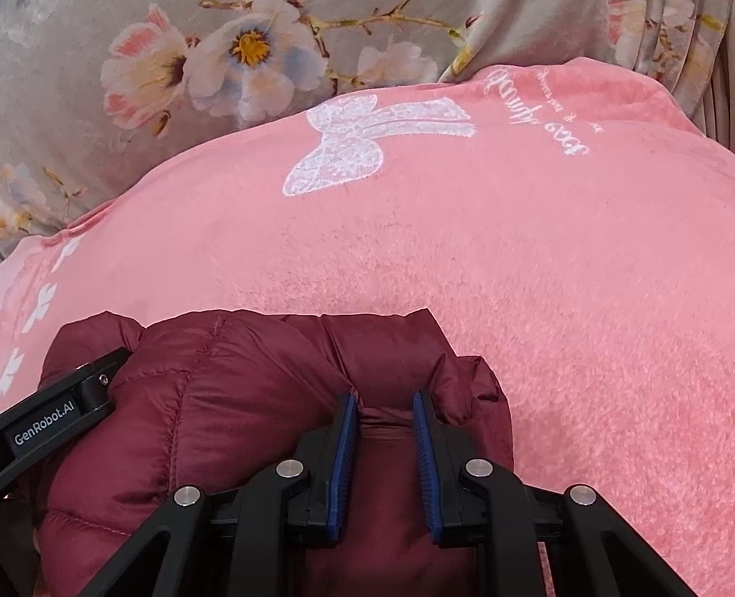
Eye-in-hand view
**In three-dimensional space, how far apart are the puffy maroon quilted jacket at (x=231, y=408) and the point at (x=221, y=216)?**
27.3 cm

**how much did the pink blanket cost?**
i can't tell what the blanket cost from a photo.

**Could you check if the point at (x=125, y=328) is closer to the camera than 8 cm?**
No

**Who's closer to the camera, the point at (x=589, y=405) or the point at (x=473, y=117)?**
The point at (x=589, y=405)

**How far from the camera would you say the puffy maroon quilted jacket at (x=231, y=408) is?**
10.2 cm

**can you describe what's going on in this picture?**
a black gripper with blue-lined jaws is at a puffy maroon quilted item, with another black gripper arm reaching in from the left. the item is on a fuzzy pink blanket with a white bow design, and behind that there's fabric with a floral print.

